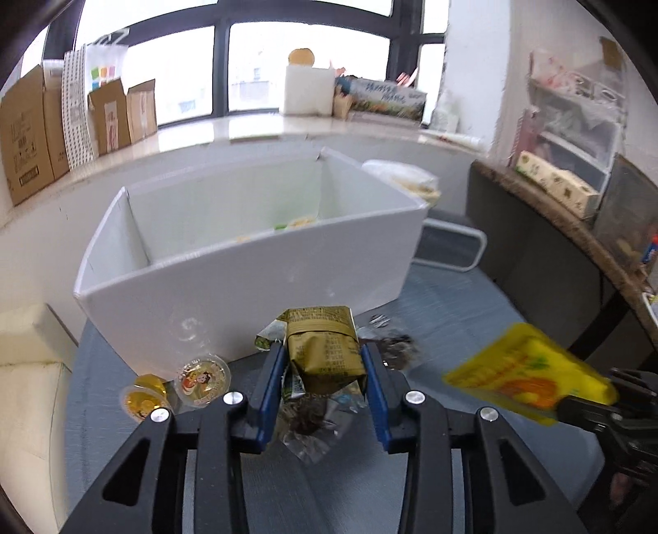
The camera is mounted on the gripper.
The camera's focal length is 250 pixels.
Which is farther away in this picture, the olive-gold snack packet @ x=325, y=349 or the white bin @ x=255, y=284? white bin
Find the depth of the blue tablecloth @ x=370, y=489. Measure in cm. 13.8
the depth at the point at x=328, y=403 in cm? 18.7
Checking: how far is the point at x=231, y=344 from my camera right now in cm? 19.4
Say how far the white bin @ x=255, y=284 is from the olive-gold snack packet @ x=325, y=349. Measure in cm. 7.9
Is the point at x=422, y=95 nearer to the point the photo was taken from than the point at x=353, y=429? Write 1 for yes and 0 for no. 0
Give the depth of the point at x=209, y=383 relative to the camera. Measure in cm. 16.4
